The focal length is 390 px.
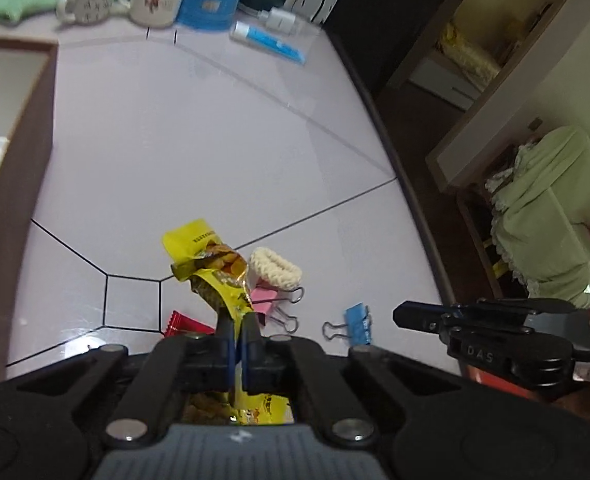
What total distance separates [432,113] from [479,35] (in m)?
1.718

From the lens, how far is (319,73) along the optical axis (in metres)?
0.647

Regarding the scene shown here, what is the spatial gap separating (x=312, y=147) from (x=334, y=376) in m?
0.449

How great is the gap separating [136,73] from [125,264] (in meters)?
0.277

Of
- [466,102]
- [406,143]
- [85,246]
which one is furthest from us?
[466,102]

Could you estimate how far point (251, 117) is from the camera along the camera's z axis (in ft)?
1.569

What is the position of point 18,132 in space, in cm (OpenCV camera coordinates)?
(-16.0, -6.3, 17.7)

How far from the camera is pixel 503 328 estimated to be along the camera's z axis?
0.227 m

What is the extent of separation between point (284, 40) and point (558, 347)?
68.0 cm

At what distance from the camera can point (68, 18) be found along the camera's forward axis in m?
0.402

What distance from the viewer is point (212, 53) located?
53.1 centimetres

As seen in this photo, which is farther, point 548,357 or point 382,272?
point 382,272

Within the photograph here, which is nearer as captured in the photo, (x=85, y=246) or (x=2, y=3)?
(x=85, y=246)

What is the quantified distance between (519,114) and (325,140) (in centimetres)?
178.0

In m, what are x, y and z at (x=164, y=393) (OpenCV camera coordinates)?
(-0.025, 0.031, 0.070)

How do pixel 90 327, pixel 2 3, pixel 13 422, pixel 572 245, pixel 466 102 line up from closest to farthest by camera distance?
1. pixel 13 422
2. pixel 90 327
3. pixel 2 3
4. pixel 572 245
5. pixel 466 102

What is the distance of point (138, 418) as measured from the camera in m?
0.060

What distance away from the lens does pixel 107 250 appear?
0.291 m

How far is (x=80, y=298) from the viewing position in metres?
0.258

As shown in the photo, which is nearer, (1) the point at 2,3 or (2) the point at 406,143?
(1) the point at 2,3

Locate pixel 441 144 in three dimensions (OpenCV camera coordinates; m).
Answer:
(0.925, -0.574, 2.232)

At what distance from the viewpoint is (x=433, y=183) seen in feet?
7.323

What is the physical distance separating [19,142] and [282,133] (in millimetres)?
349
